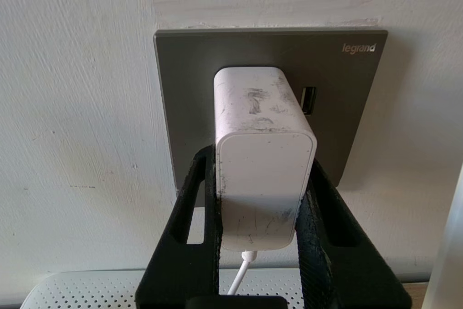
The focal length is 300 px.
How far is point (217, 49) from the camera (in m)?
0.112
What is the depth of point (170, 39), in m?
0.108
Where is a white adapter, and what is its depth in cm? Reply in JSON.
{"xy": [265, 138], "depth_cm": 8.6}
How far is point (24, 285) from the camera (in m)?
0.212
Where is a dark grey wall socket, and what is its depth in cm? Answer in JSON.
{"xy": [326, 60], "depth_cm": 11.6}
